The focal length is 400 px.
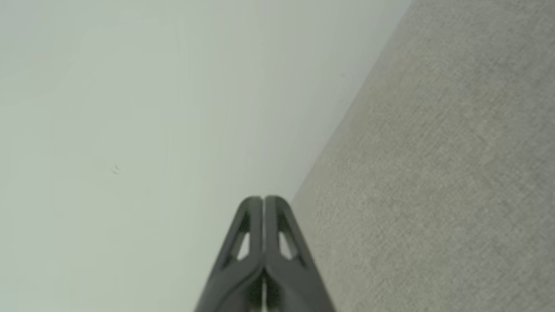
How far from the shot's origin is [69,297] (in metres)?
0.87

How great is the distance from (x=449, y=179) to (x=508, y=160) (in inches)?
1.51

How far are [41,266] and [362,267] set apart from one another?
2.604 ft

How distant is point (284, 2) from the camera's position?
1.885ft

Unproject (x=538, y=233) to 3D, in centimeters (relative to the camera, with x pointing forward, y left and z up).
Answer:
(17.7, -11.5, -3.4)

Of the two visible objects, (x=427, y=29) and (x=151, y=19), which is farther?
(x=151, y=19)

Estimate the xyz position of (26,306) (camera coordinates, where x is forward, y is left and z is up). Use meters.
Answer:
(0.881, 0.591, -0.353)

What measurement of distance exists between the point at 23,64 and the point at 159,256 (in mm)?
428

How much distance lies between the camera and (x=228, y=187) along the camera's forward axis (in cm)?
72.1

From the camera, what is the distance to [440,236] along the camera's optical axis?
229 millimetres

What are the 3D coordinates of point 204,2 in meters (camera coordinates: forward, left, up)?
(0.572, 0.104, 0.215)

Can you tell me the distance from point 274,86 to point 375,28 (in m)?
0.17

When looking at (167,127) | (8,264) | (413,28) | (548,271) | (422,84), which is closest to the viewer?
(548,271)

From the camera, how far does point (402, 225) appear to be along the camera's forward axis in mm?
264

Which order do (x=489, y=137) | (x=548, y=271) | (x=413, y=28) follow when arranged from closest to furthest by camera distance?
1. (x=548, y=271)
2. (x=489, y=137)
3. (x=413, y=28)

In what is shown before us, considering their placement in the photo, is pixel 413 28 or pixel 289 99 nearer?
pixel 413 28

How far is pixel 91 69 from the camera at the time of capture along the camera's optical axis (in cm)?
61.6

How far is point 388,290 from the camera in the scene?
25.2 centimetres

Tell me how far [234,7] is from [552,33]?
0.44m

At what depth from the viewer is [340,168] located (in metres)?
0.39

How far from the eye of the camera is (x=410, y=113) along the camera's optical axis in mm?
308

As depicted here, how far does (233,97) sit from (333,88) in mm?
157

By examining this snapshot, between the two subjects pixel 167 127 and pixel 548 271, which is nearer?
pixel 548 271
